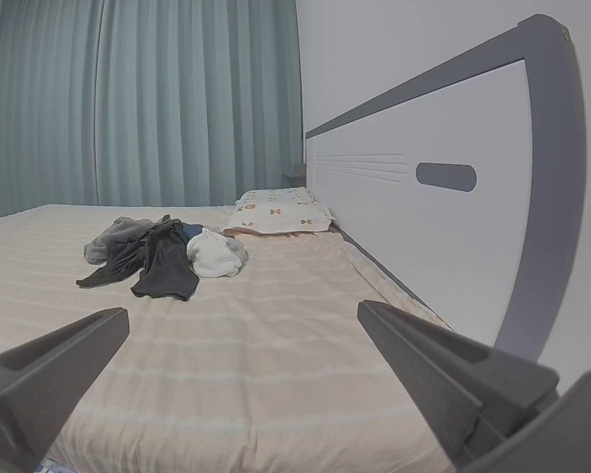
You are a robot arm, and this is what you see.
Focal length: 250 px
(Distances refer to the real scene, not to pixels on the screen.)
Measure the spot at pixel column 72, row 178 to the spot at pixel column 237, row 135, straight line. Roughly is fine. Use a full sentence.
The spot at pixel column 237, row 135 lies at a distance from the spot at pixel column 72, row 178 of about 5 feet.
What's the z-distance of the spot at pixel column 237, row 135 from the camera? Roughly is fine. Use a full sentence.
Measured from the camera, the spot at pixel column 237, row 135 is 6 feet away.
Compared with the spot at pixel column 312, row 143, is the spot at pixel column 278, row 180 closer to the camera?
No
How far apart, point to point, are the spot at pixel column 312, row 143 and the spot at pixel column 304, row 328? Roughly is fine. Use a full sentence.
The 3D distance between the spot at pixel column 312, row 143 and the spot at pixel column 304, row 328 comes to 4 feet.
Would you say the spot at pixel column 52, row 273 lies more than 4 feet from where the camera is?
No
